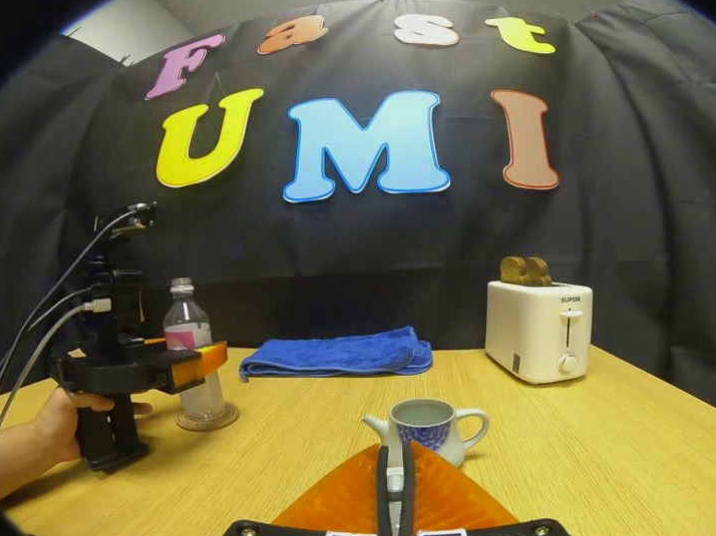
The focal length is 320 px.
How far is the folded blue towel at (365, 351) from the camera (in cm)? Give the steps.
Actual size ≈ 34.7 cm
Opposite edges: (250, 355), (432, 349)
Size in the image = √((432 − 250)² + (355 − 349)²) = 182 px
Distance = focal length × actual size ÷ size in the image = 320 × 34.7 ÷ 182 = 61.0 cm
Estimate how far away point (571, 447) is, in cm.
26.8
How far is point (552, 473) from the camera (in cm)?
23.1
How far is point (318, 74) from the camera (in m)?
0.586
